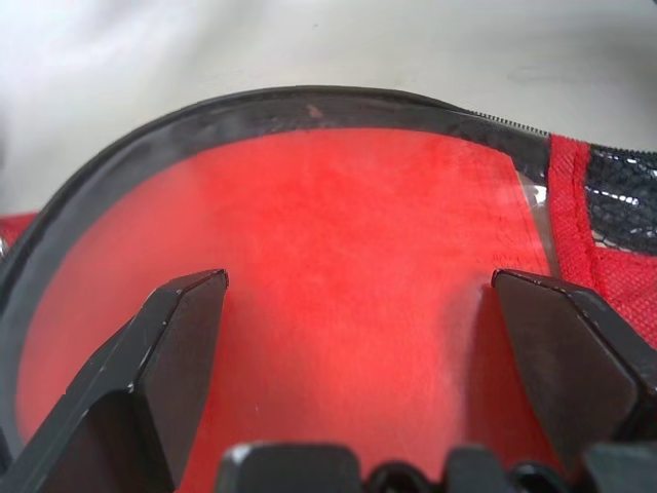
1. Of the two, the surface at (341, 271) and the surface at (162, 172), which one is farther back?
The surface at (162, 172)
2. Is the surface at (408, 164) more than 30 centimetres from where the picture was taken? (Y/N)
N
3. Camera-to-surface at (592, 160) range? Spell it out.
Thirteen centimetres
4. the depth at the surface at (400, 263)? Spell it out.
Eleven centimetres
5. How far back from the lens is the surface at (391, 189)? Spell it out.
Thirteen centimetres
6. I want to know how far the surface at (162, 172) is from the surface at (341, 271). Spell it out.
Eight centimetres
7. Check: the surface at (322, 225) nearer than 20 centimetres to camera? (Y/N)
Y
